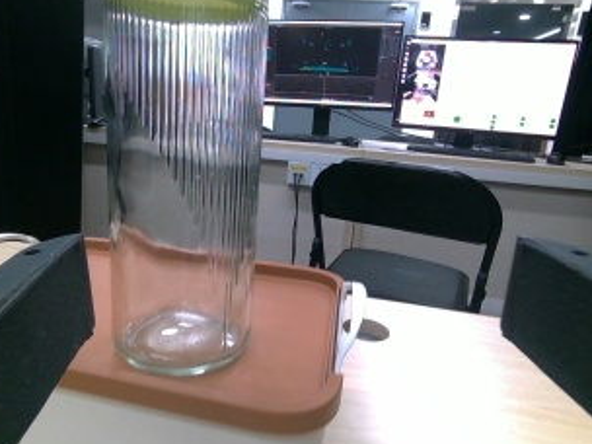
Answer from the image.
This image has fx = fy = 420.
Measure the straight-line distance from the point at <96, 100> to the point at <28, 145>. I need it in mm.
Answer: roughly 513 mm
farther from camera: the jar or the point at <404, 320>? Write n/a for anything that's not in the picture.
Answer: the point at <404, 320>
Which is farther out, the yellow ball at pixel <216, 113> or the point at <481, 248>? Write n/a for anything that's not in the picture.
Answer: n/a
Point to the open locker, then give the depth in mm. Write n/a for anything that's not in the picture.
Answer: n/a
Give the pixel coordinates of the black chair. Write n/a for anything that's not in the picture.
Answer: <406, 201>
